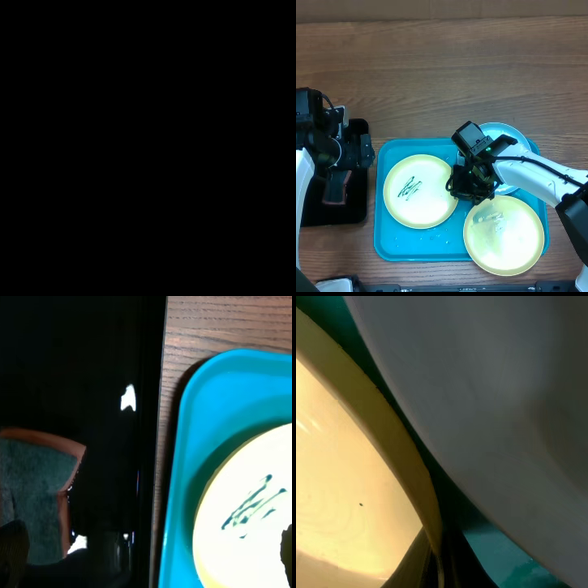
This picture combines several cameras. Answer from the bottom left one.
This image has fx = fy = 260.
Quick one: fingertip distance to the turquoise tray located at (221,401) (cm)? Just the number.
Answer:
14.5
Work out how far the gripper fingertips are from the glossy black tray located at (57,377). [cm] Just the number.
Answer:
14.0
